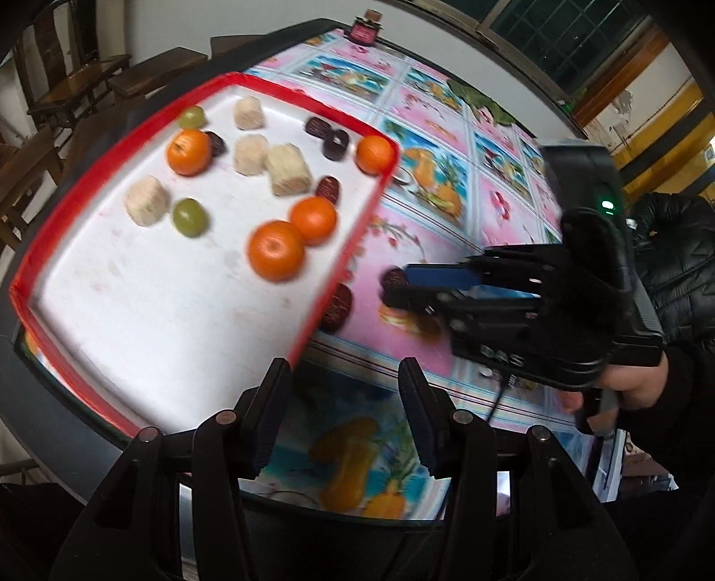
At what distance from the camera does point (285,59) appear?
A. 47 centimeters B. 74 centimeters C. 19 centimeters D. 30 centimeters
D
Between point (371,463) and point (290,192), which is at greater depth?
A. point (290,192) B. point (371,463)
A
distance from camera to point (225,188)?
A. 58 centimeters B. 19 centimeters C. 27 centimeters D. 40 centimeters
B
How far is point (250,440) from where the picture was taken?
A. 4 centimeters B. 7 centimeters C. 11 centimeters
B
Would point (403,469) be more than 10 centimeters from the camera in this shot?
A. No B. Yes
B
